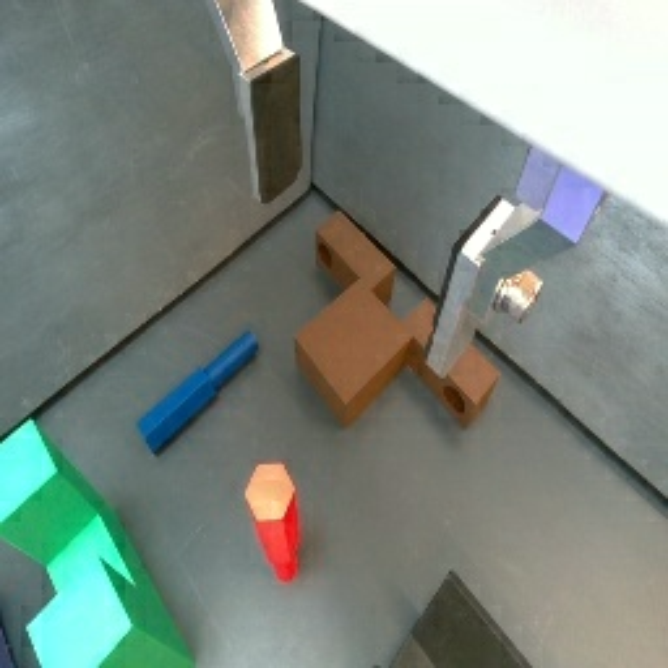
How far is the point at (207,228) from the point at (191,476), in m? 0.168
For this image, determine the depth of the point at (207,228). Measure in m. 0.371
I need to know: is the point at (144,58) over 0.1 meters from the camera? yes
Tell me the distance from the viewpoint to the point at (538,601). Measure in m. 0.256
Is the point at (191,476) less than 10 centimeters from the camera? no
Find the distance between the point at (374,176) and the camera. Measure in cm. 36.9
